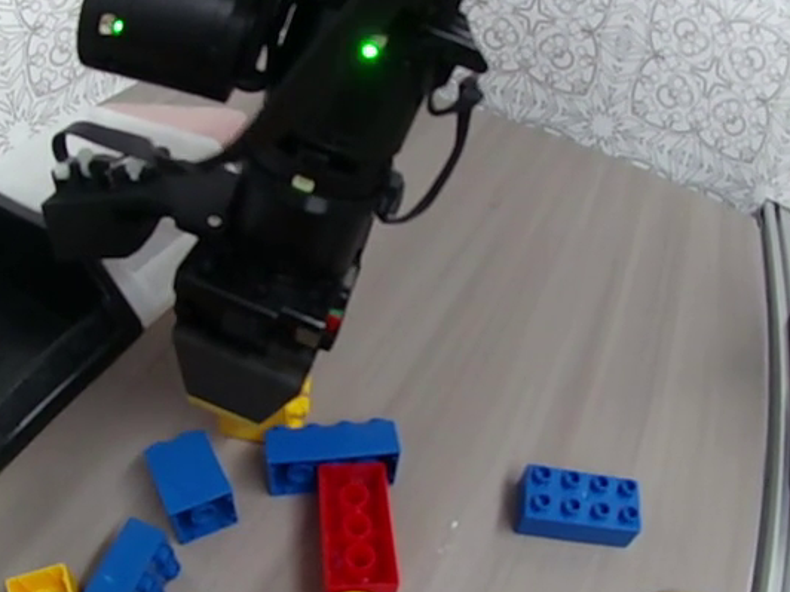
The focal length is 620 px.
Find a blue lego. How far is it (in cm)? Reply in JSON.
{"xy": [193, 485], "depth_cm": 26.8}
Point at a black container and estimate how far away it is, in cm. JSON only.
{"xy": [8, 328], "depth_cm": 36.6}
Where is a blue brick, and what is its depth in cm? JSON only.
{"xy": [565, 505], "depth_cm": 27.9}
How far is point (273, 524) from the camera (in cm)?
28.9
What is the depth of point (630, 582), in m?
0.271
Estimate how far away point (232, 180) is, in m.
0.240
